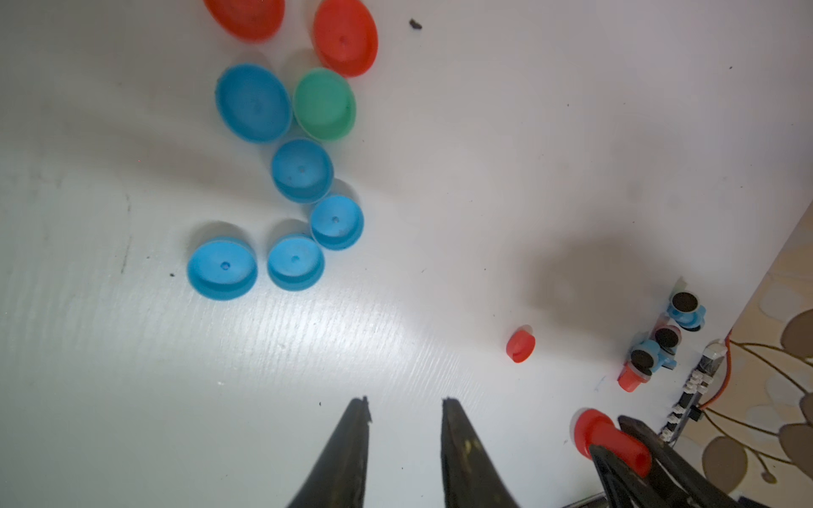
- Given the wrist camera frame, should the end effector be moved up or down to point directly at the green cap seen at (324, 103)?
= up
- What move in the gripper's own frame would carry the fingertips to the red stamp seen at (612, 443) in cm?
= right by 12.2, down by 8.2 and forward by 3.9
- Along the approach direction, how far must the gripper still advance to reach the lone small red cap seen at (519, 347) in cm?
= 11.9
- How far do I need to slide sideways to line up with the lone small red cap seen at (519, 347) in cm?
= right by 9.8
- how much do we shift the wrist sideways to center the fingers on the green cap seen at (324, 103)
(Unit: cm)
= left by 3.4
